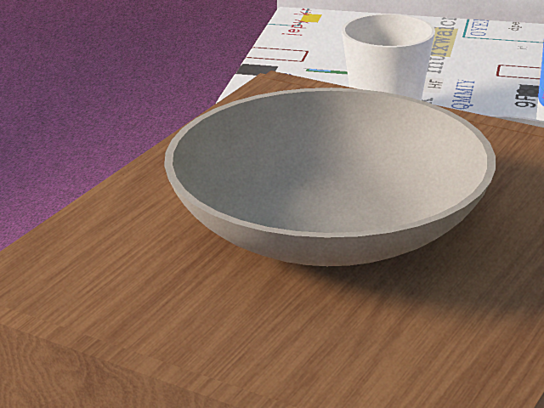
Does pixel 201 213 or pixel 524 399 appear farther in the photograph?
pixel 201 213

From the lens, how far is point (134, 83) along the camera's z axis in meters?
3.326

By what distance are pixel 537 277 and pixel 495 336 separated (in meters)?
0.041

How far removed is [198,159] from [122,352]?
0.104m

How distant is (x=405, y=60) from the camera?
1.148m

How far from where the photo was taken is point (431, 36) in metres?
1.157

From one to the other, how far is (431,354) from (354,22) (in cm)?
82.9

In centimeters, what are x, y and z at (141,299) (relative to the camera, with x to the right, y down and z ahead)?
(-4.5, 3.3, 43.1)

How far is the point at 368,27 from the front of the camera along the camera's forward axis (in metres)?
1.212

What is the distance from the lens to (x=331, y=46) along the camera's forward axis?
4.565 ft

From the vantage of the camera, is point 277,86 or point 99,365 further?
point 277,86

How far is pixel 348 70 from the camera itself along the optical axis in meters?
1.184

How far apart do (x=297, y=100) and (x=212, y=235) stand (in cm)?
7.6

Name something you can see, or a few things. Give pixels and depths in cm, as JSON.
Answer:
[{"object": "bowl", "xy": [330, 173], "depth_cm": 50.2}]

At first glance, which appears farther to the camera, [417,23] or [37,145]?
[37,145]

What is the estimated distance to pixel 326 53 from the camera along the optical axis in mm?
1374

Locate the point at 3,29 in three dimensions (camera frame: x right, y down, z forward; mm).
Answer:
(-790, -515, 3696)

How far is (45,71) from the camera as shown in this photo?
11.181ft
